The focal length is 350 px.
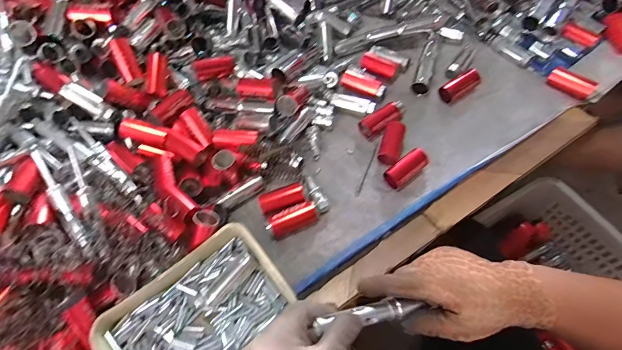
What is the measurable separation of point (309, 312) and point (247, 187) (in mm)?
222

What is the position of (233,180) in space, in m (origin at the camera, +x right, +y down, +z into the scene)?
(-0.110, 0.008, 0.500)

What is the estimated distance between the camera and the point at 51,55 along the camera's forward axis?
50.1 centimetres

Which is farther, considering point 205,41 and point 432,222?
point 205,41

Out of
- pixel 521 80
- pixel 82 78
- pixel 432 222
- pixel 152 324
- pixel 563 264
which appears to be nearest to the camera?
pixel 152 324

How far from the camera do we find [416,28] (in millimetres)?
614

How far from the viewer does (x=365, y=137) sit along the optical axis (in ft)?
1.767

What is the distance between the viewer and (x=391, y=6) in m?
0.661

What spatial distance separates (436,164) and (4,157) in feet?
1.866

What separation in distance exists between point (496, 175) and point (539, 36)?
266 millimetres

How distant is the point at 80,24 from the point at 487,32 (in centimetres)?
64.6

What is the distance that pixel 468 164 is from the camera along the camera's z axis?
50.4 centimetres

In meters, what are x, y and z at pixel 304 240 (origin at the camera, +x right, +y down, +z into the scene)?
(-0.008, 0.087, 0.465)

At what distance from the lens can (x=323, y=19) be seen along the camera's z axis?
2.048 ft

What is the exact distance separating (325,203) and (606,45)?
529mm

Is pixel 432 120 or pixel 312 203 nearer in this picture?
pixel 312 203

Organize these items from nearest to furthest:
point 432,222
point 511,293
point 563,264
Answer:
point 511,293, point 432,222, point 563,264

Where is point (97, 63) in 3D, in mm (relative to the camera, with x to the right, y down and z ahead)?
(-318, -165, 522)

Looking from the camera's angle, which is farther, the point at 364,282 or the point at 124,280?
the point at 124,280

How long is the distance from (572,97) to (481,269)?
0.375 meters

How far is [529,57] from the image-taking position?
1.910 feet

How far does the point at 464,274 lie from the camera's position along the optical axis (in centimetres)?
32.5

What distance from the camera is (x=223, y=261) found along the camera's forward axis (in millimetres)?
448
